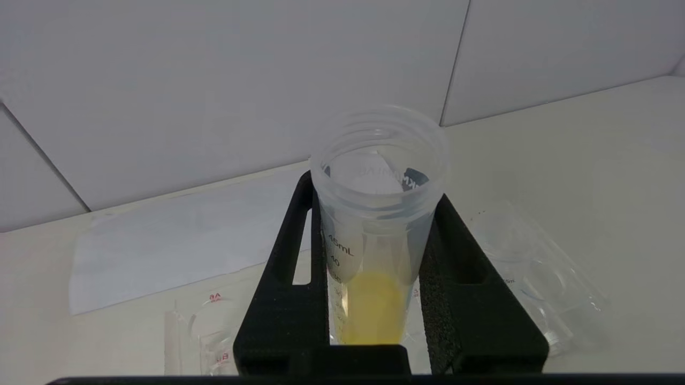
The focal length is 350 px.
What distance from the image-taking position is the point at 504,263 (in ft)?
0.984

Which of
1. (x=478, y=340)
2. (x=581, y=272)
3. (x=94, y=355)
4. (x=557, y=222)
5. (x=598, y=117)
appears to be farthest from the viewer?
(x=598, y=117)

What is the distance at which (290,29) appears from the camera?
292 millimetres

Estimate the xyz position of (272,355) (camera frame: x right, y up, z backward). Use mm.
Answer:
(-12, -31, -64)

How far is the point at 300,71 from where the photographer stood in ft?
1.053

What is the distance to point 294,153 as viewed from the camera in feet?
1.264

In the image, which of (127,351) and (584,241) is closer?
(127,351)

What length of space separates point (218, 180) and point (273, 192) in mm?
69

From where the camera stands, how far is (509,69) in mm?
410

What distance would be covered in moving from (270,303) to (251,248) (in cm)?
24.7

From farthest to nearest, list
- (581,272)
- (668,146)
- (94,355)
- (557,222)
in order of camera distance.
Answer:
1. (668,146)
2. (557,222)
3. (581,272)
4. (94,355)

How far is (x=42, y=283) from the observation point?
0.948ft

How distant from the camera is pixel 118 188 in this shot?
1.117 ft

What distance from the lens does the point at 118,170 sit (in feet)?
1.075

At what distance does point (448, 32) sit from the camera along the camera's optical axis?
1.136ft

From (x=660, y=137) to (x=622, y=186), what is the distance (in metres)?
0.127

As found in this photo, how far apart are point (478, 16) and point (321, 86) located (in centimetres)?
17.3

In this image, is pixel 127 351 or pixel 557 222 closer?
pixel 127 351

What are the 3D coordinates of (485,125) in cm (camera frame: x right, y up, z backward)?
(18.5, 8.1, -43.5)

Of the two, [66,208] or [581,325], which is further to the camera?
[66,208]

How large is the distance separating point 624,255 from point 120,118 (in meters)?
0.458

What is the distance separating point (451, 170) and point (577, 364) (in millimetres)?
204

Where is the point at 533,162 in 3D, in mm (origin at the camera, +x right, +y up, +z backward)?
(220, 31, -388)
